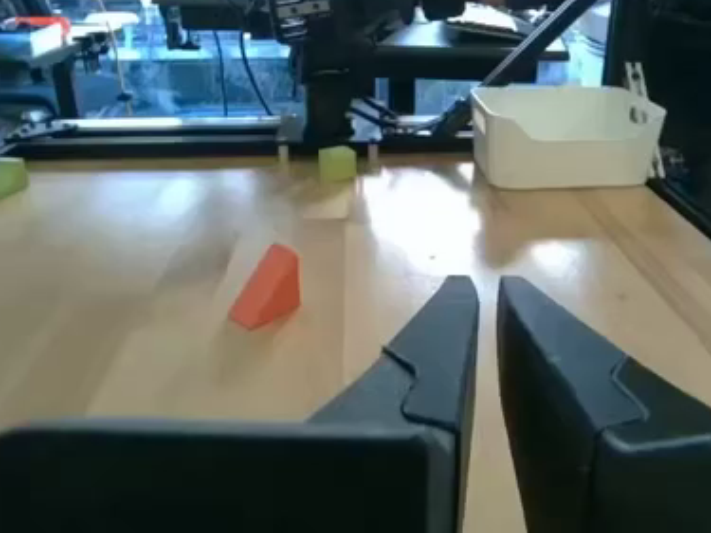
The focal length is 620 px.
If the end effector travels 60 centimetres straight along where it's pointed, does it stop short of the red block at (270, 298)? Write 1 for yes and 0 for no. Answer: 0
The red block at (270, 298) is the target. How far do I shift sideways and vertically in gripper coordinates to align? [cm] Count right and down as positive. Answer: [-12, 15]
